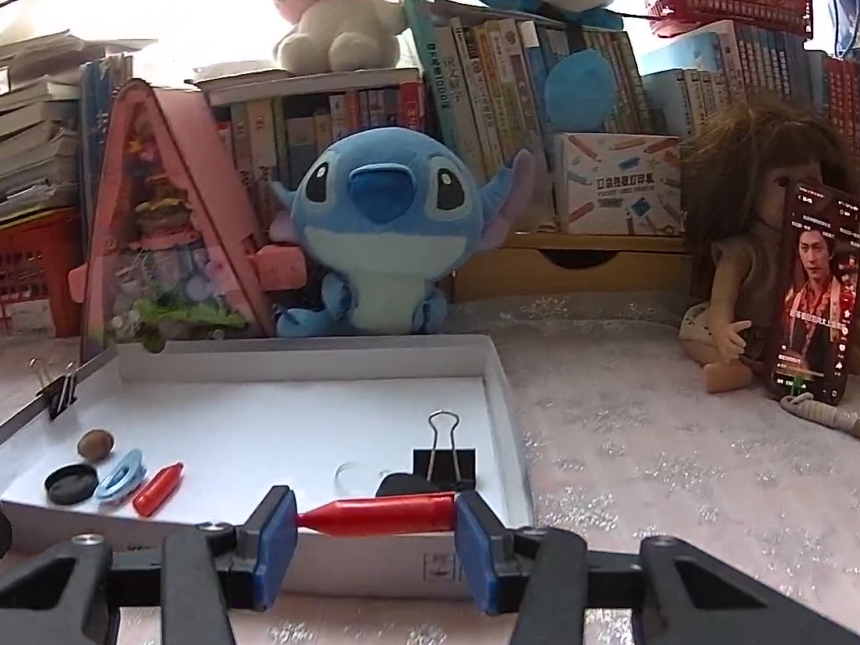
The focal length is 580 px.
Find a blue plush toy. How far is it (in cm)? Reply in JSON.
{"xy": [387, 209], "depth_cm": 40.3}
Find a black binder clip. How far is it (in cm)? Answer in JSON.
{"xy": [58, 391], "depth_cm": 36.4}
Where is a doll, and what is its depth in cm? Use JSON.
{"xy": [741, 163], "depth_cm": 36.9}
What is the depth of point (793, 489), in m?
0.258
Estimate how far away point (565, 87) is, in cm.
48.0
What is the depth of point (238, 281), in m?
0.439
